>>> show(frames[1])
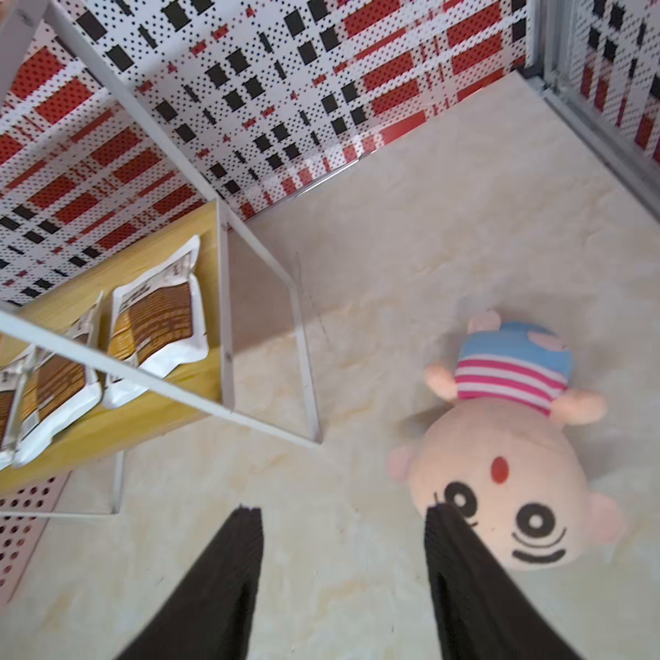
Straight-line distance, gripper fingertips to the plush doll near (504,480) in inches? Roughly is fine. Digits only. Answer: 7
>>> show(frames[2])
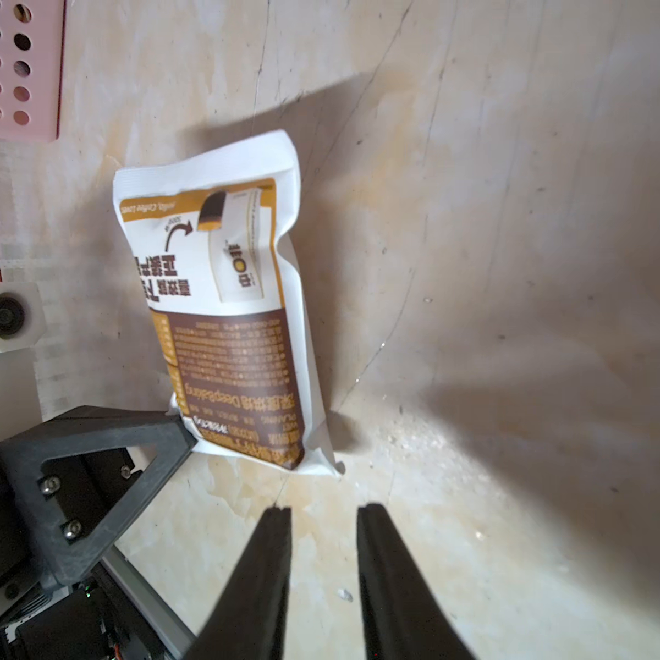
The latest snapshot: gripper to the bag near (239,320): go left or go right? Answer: left
